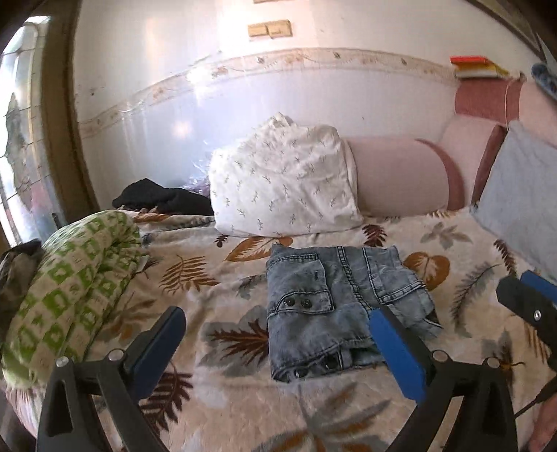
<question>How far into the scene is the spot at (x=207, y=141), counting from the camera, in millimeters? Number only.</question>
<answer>847</answer>
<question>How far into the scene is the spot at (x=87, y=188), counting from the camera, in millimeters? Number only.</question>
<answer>835</answer>
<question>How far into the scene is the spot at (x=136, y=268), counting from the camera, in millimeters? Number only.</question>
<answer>454</answer>
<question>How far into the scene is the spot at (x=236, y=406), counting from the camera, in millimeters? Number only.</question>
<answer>189</answer>
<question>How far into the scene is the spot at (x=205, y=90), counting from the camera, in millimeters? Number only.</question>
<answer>751</answer>
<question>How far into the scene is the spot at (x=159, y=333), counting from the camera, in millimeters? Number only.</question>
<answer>78</answer>
